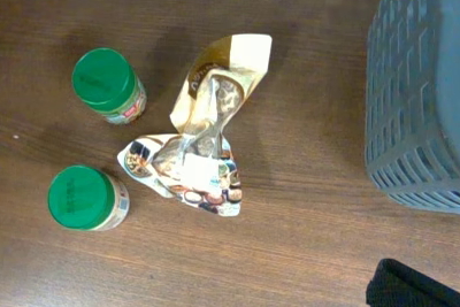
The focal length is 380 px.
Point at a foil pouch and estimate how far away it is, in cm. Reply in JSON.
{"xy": [181, 163], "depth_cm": 40.1}
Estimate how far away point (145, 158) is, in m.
0.41
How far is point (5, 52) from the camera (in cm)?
53.5
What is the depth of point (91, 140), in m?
0.48
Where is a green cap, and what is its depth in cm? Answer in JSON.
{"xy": [81, 189], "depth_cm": 38.2}
